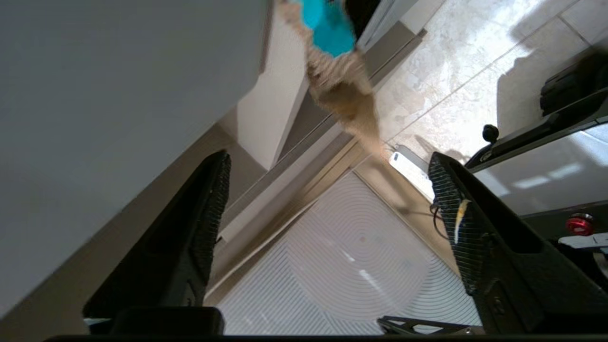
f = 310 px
For this image, determine the depth of the spot at pixel (339,71). I need it in millimetres. Digits only.
144
Along the viewing direction, how far away is the spot at (420,232)? I need it in millimetres. Digits only.
1063
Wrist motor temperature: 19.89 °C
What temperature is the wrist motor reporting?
The wrist motor is reporting 19.89 °C.
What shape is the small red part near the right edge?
Round, like a knob
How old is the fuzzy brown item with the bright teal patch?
The photo can't show how old that item is.
how much further back is the spot at (540,111) compared to the spot at (245,140)
I need it in millimetres. Digits only.
134
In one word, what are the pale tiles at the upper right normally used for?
Flooring
